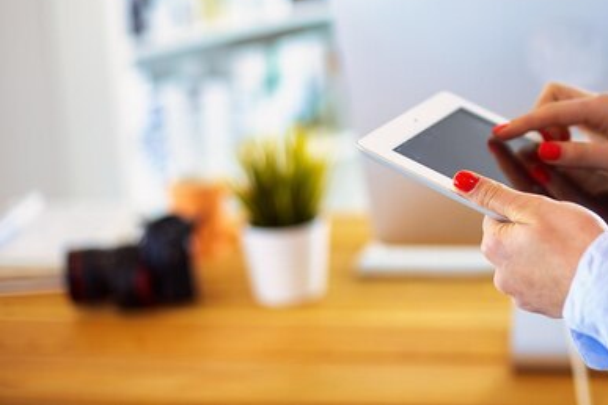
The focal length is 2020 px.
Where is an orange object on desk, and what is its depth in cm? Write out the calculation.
Location: (205, 214)
Endpoints: (189, 179), (222, 251)
Span in pixels = sqrt((222 - 189)^2 + (251 - 179)^2) = 79 px
Physical span: about 8.7 cm
Depth = focal length * physical span / span in pixels = 2020 * 8.7 / 79 = 222.5 cm
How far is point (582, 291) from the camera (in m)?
1.366
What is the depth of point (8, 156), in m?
2.788
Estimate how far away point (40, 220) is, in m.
2.266
